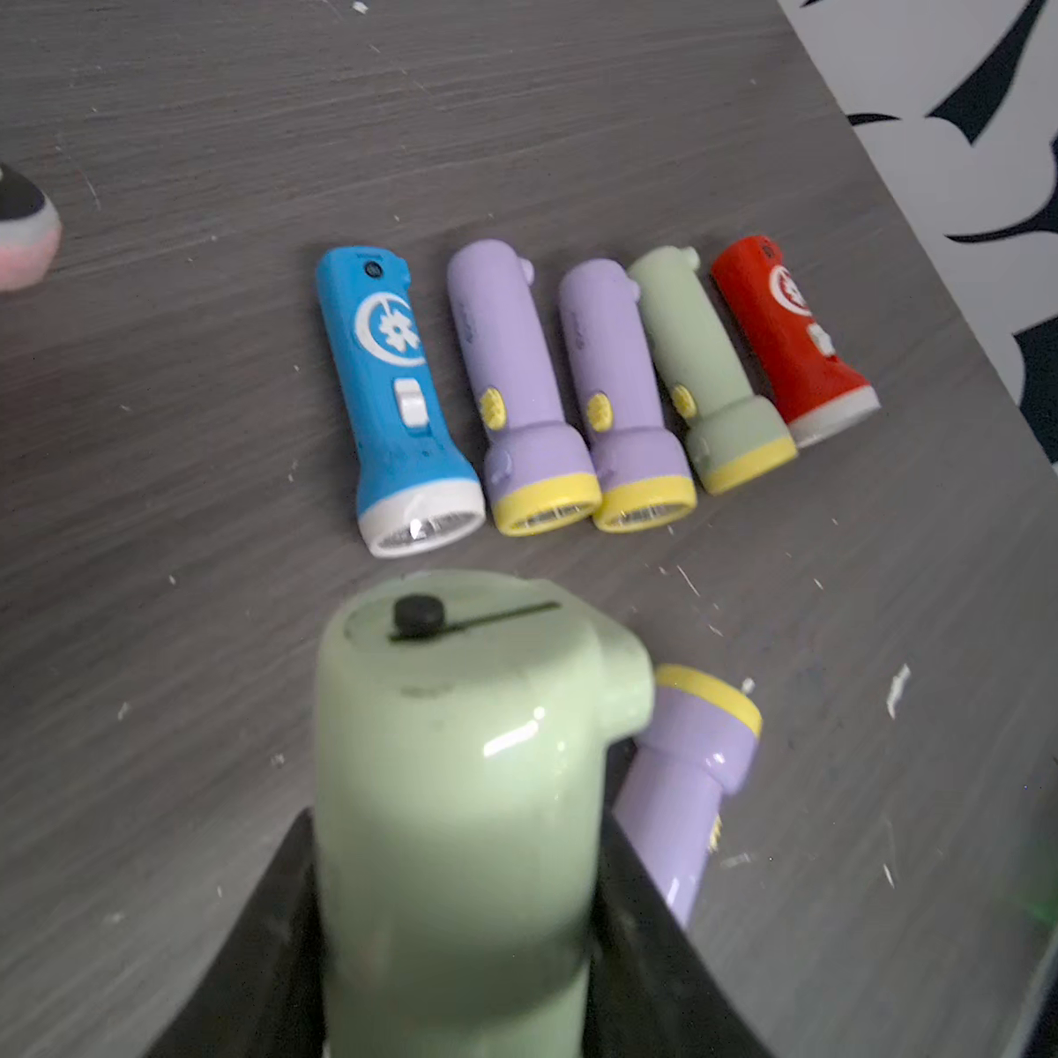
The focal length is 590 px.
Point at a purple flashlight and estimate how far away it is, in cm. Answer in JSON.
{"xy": [642, 465], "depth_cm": 25.1}
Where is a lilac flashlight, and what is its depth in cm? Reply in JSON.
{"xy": [695, 755], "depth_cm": 22.8}
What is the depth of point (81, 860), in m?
0.18
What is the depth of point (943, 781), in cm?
32.9
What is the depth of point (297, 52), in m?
0.29
